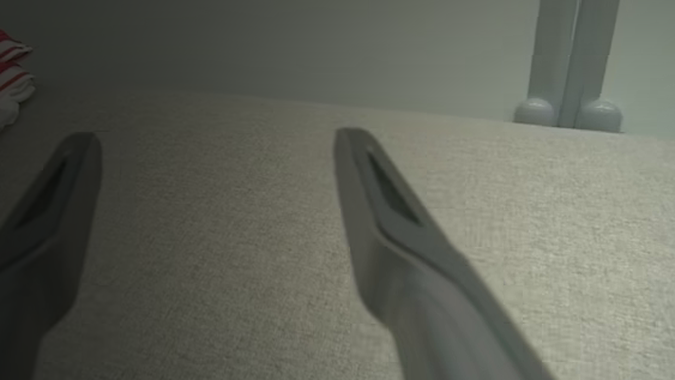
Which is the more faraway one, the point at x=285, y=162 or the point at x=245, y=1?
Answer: The point at x=245, y=1.
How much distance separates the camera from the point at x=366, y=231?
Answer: 0.091 m.
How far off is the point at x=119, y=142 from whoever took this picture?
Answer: 0.408 m.
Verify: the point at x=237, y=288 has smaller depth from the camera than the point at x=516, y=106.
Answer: Yes.
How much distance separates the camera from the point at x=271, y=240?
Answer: 0.320 m.
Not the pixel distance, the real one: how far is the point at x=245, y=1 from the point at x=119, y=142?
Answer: 0.388 m.
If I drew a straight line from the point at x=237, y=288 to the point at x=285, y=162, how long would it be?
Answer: 0.115 m.
